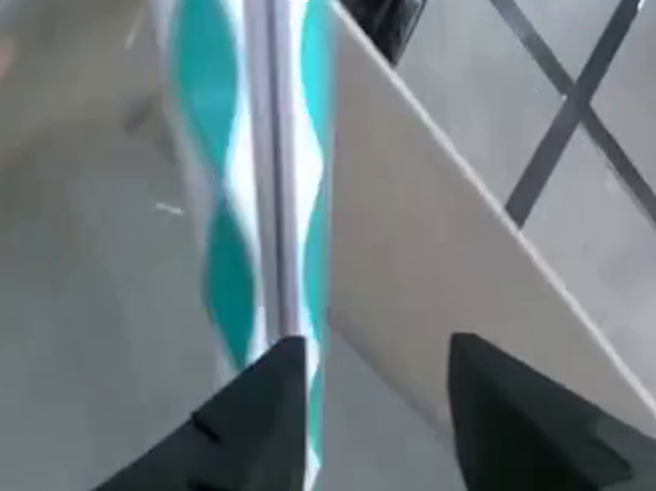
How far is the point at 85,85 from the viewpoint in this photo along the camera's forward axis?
0.157 metres

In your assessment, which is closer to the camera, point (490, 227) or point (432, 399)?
point (490, 227)

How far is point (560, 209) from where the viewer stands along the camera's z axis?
5.546 ft

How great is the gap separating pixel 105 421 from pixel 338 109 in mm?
96

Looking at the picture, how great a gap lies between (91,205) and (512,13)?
5.729ft

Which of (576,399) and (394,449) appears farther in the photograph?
(394,449)

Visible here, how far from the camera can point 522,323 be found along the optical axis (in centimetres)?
14.8

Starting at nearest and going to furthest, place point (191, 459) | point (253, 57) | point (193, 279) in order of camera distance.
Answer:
point (191, 459) < point (253, 57) < point (193, 279)

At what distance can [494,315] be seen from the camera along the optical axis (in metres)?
0.150

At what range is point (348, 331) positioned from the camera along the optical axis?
0.194m

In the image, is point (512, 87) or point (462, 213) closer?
point (462, 213)

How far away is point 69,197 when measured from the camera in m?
0.163

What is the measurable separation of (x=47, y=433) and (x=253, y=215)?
0.274ft

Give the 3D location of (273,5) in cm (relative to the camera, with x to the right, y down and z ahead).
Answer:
(-0.8, -3.8, 10.1)

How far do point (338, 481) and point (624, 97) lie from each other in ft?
6.637

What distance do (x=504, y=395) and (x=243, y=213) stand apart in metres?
0.053

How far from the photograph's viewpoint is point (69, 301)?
15.9 cm

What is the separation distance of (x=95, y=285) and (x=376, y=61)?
9.2cm

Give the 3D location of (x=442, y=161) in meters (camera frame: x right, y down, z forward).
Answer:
(0.022, -0.016, 0.126)

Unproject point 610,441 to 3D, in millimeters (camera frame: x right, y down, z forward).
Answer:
(30, 21, 68)

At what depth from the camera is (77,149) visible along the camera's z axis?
0.548ft

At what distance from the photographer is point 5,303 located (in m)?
0.151

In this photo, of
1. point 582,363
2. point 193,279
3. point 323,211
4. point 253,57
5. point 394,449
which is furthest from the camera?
point 394,449
